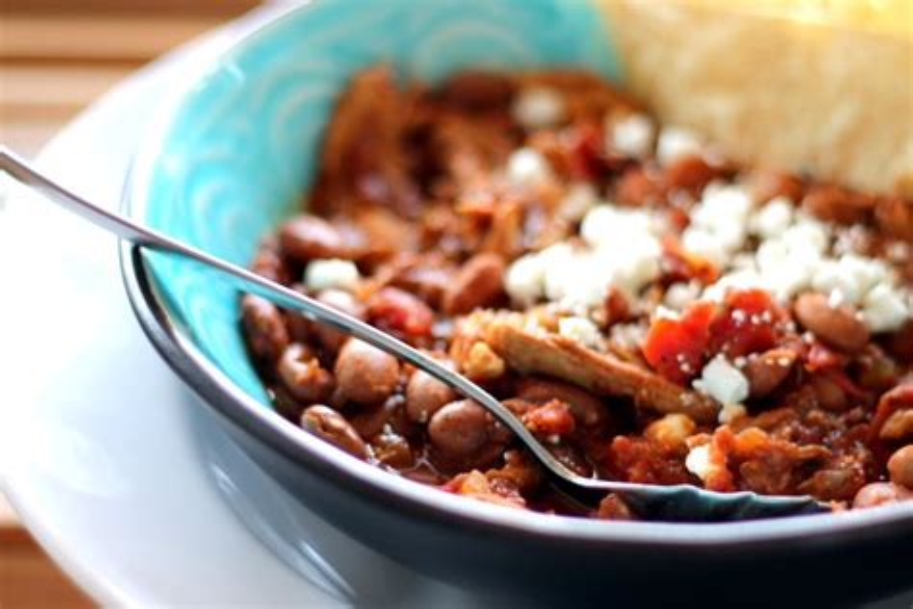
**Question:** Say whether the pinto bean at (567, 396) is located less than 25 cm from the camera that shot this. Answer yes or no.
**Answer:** No

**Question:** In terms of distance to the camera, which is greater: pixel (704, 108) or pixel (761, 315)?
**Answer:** pixel (704, 108)

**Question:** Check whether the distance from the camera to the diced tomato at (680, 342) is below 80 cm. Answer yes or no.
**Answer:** Yes

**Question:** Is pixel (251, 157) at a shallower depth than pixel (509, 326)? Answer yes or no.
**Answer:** No

